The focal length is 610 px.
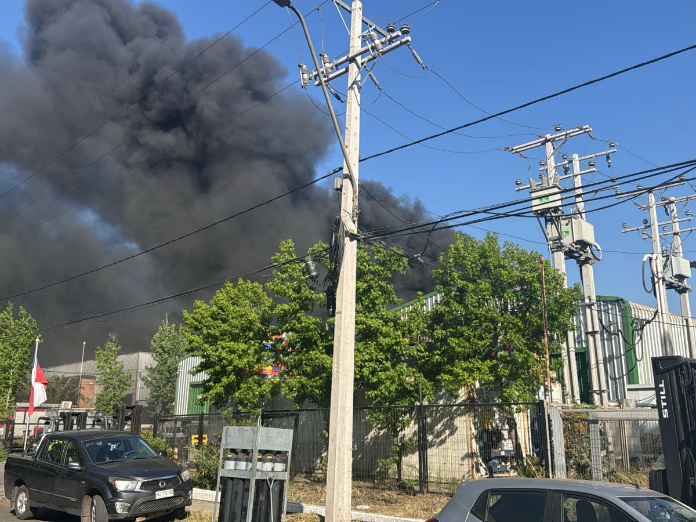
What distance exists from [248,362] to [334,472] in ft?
29.5

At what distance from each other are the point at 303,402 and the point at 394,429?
189 inches

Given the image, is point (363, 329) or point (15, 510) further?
point (363, 329)

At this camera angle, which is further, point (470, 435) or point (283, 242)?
point (283, 242)

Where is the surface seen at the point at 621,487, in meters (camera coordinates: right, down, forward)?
(2.57, 2.13, 5.65)

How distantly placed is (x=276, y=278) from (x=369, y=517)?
9.70m

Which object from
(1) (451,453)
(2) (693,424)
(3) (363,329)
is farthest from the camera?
(3) (363,329)

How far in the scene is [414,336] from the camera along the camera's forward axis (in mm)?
19601

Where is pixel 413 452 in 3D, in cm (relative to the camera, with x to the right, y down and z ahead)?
(165, 479, 1523)

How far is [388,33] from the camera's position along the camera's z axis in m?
13.0

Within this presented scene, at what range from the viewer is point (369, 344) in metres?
17.5

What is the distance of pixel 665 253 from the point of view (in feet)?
97.2

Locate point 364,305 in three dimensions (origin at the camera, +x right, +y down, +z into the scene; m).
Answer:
(0.50, 1.32, 18.23)

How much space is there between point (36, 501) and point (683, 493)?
11.7m

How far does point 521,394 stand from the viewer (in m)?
18.1

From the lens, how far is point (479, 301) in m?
19.1

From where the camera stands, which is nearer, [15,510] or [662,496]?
[662,496]

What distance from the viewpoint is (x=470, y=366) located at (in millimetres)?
17978

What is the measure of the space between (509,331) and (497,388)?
5.83ft

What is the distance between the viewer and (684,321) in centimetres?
2846

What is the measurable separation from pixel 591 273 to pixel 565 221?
2365 millimetres

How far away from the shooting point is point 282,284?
19.3 metres

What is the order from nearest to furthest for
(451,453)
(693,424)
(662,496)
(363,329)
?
1. (662,496)
2. (693,424)
3. (451,453)
4. (363,329)
